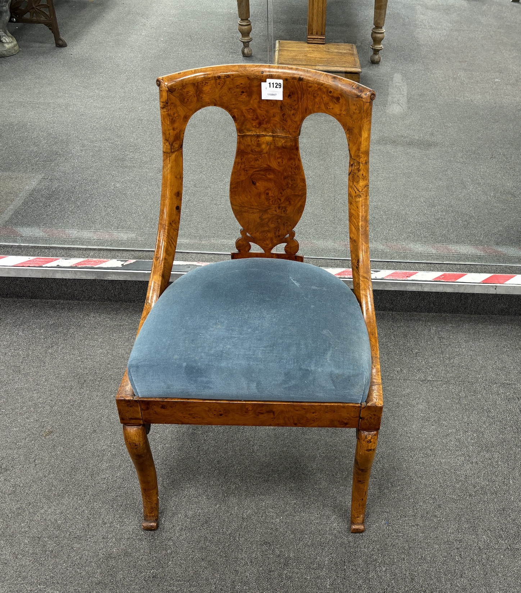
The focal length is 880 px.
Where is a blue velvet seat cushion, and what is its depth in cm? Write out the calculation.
Pixel: (254, 336)
Edge pixels: (136, 339), (366, 333)
Span in pixels = √((366 - 136)² + (339 - 333)²) = 230 px
Actual span ≈ 40.6 cm
Distance from the camera = focal length × actual span / span in pixels = 880 × 40.6 / 230 = 155.3 cm
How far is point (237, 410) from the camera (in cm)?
156.6
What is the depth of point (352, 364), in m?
1.517
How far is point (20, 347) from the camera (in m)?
2.193
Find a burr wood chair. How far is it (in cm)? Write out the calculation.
Pixel: (266, 292)
Edge pixels: (155, 527), (273, 68)
Span in pixels = √((273 - 155)² + (527 - 68)²) = 474 px
Actual span ≈ 86.8 cm
Distance from the camera = focal length × actual span / span in pixels = 880 × 86.8 / 474 = 161.1 cm
